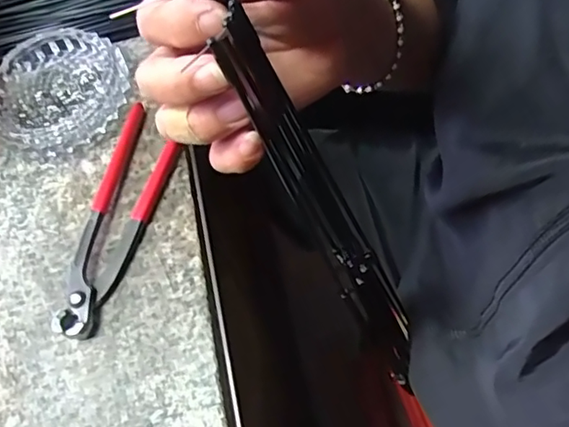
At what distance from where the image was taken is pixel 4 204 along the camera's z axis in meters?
0.477

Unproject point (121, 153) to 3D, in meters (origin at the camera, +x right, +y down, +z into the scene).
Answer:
(-0.132, -0.049, 0.466)

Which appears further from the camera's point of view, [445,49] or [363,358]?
[363,358]

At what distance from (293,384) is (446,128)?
0.492m

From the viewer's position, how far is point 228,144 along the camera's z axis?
23.8cm

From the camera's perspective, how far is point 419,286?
476 millimetres

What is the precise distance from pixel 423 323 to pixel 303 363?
0.334 m

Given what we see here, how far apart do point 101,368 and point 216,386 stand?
8.4 cm

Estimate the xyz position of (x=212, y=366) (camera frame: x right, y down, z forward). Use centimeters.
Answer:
(-4.8, 10.1, 37.9)

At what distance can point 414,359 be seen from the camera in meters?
0.451

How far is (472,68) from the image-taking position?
1.081 feet

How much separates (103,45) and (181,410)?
0.317 metres

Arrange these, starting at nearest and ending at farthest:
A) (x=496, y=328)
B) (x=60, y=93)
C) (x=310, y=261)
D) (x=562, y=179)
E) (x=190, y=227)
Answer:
(x=562, y=179) < (x=496, y=328) < (x=190, y=227) < (x=60, y=93) < (x=310, y=261)

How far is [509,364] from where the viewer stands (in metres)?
0.320

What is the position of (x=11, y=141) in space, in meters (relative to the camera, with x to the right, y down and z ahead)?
(-0.224, -0.059, 0.471)

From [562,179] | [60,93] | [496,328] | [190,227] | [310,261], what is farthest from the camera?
[310,261]

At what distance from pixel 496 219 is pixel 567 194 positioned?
7.4 cm

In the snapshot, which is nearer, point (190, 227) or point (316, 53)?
point (316, 53)

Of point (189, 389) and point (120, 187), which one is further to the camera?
point (120, 187)

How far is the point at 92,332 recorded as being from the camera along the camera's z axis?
40.5 cm

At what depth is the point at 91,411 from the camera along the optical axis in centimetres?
37.9

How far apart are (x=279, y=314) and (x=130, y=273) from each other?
0.349 m

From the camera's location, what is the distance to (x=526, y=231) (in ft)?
0.975
